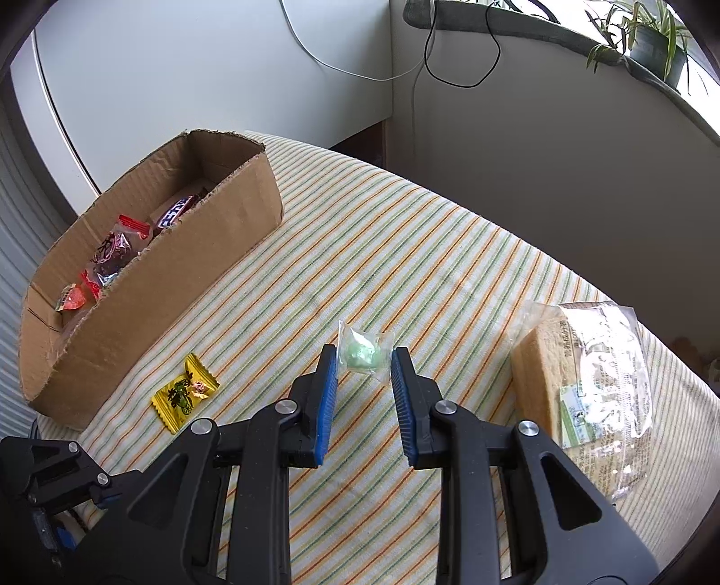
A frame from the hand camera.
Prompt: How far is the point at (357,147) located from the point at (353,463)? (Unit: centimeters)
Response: Around 74.8 cm.

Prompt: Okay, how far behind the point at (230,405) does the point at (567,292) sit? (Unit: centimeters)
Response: Around 2.4 cm.

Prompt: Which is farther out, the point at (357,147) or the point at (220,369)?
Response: The point at (357,147).

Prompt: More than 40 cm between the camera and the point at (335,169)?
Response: No.

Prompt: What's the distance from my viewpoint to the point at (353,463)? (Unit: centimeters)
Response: Around 11.4 cm.

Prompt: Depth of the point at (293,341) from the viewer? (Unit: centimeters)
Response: Around 15.2 cm.

